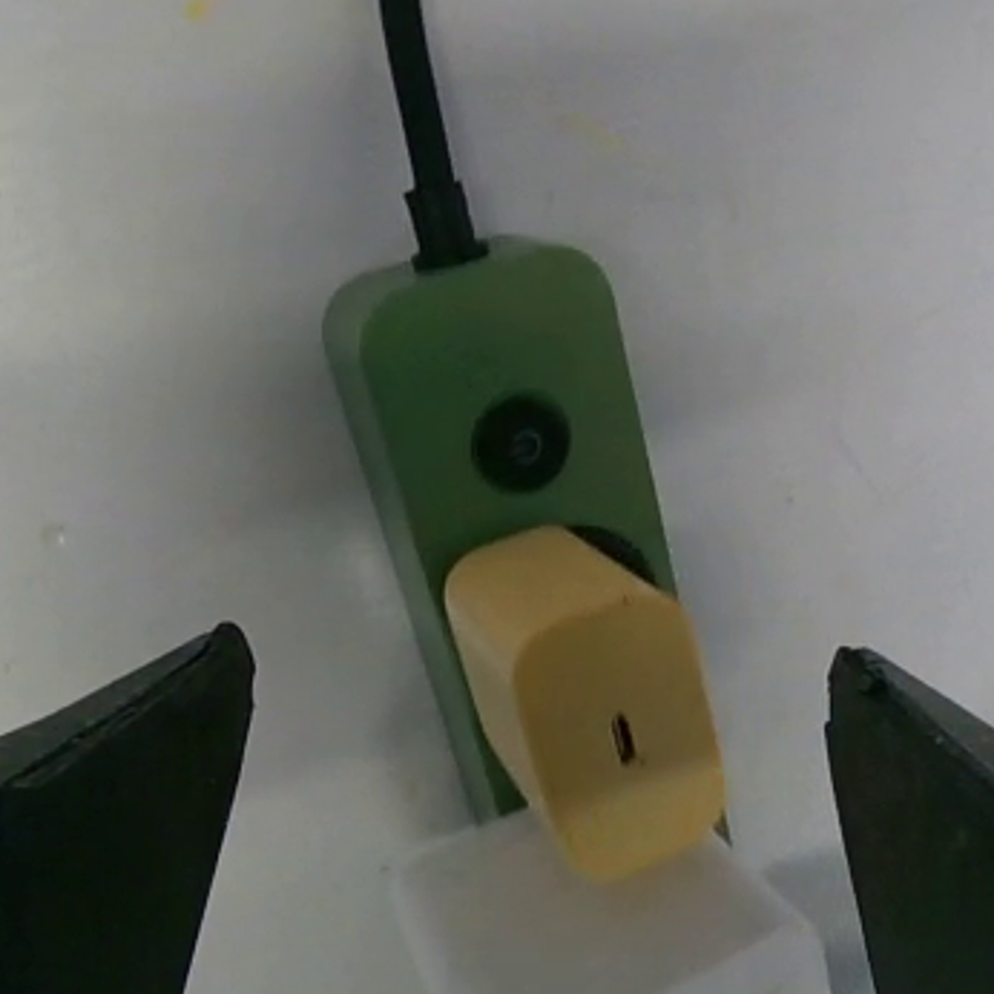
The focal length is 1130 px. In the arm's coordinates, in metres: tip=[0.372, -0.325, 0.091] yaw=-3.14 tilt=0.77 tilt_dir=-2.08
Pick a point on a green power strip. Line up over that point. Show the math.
Green power strip: at (481, 374)
Spot straight below the gripper: (507, 641)
Offset right in the image ~ 0.009 m (measured parallel to the ground, though from here the point appears left of the landing spot)
Offset up in the image ~ 0.034 m
Image right, in the arm's axes = (cos(yaw), sin(yaw)) = (cos(-3.14), sin(-3.14)) = (-1.000, -0.002)
Image up, in the arm's axes = (-sin(yaw), cos(yaw)) = (0.002, -1.000)
Move = offset right * image right + offset up * image up = 0.009 * (-1.000, -0.002) + 0.034 * (0.002, -1.000) = (-0.009, -0.034) m
New position = tip + move = (0.372, -0.325) + (-0.009, -0.034) = (0.363, -0.359) m
Length of the move = sqrt((-0.009)**2 + (-0.034)**2) = 0.035 m
Lined up to begin with (within 0.02 m)? 0.035 >= 0.02, so no
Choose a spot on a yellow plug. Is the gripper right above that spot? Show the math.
Yellow plug: at (576, 653)
Spot straight below the gripper: (507, 641)
Offset right in the image ~ 0.008 m
Offset up in the image ~ -0.001 m
Image right, in the arm's axes = (cos(yaw), sin(yaw)) = (cos(-3.14), sin(-3.14)) = (-1.000, -0.002)
Image up, in the arm's axes = (-sin(yaw), cos(yaw)) = (0.002, -1.000)
Move = offset right * image right + offset up * image up = 0.008 * (-1.000, -0.002) + (-0.001) * (0.002, -1.000) = (-0.008, 0.001) m
New position = tip + move = (0.372, -0.325) + (-0.008, 0.001) = (0.364, -0.324) m
Length of the move = sqrt((-0.008)**2 + 0.001**2) = 0.008 m
Lined up (within 0.02 m)? 0.008 < 0.02, so yes
